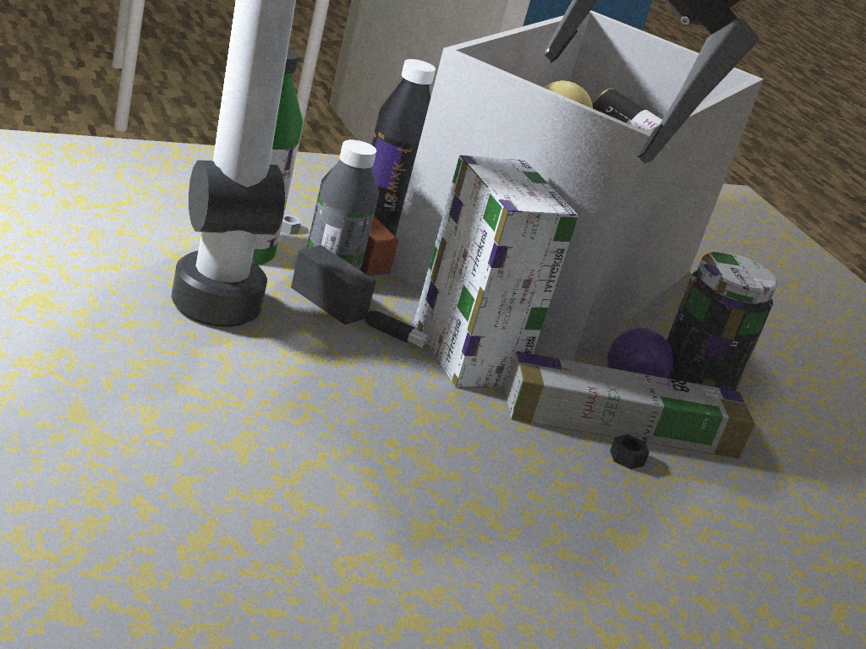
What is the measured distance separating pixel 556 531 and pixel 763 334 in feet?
1.518

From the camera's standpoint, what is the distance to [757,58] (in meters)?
4.756

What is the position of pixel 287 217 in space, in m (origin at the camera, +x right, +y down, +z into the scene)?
(-0.140, -0.102, 1.251)

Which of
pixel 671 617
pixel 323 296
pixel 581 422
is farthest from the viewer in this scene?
pixel 323 296

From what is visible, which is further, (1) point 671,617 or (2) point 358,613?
(1) point 671,617

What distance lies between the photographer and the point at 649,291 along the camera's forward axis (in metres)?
1.281

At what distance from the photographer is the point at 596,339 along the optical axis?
119.1 cm

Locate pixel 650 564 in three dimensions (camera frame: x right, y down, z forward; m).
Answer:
(0.155, 0.171, 0.930)

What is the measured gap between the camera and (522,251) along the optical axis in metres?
1.022

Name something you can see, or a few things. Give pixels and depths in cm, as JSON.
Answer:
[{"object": "bottle", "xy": [347, 204], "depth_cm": 113.1}, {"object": "box", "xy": [627, 405], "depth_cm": 105.1}]

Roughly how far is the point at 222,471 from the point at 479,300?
25.6 cm

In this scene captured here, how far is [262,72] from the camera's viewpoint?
3.231ft

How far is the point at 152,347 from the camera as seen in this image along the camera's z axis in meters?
1.015

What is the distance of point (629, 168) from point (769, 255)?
0.481m

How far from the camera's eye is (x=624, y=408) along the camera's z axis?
1.052m

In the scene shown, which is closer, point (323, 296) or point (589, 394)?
point (589, 394)

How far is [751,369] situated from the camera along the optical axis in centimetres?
123.2

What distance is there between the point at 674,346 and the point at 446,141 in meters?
0.271
